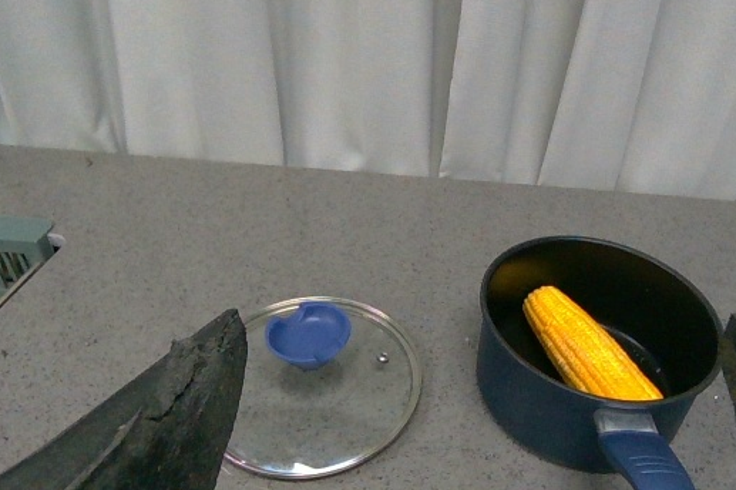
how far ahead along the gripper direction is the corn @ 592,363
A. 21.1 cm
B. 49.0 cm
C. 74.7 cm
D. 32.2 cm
A
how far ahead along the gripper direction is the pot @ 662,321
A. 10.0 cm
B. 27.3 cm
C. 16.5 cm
B
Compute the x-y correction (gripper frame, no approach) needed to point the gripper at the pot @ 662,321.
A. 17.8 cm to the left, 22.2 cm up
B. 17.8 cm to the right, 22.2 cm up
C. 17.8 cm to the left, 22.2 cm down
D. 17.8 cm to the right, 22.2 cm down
D
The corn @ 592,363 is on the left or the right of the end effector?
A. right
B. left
A
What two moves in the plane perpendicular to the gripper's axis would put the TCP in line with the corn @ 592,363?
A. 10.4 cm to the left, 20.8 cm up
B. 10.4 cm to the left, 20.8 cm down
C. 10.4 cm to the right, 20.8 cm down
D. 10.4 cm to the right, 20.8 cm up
C
